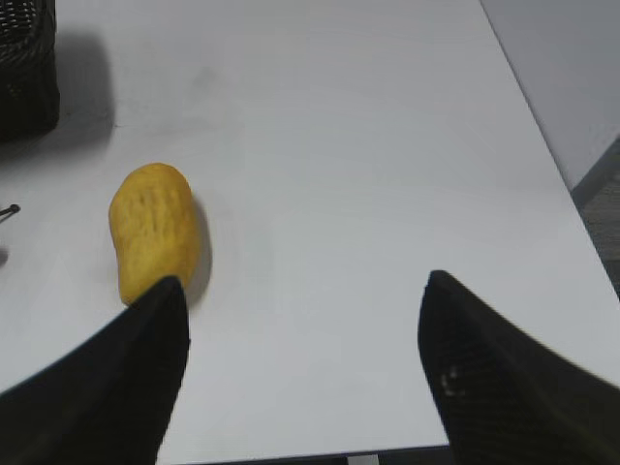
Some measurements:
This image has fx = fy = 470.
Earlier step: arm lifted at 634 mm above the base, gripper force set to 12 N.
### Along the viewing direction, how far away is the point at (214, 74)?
about 50.2 cm

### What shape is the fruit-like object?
A plump, elongated oval

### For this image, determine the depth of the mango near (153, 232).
about 32.9 cm

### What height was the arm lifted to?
The arm was lifted to 634 mm above the base.

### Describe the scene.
A yellow, mango-like object rests on a white table. Part of a dark container shows at the top left, and two dark gripper fingers reach in from the bottom. Most of the tabletop is empty.

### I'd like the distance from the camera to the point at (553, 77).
about 45.7 cm

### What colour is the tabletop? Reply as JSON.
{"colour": "white"}

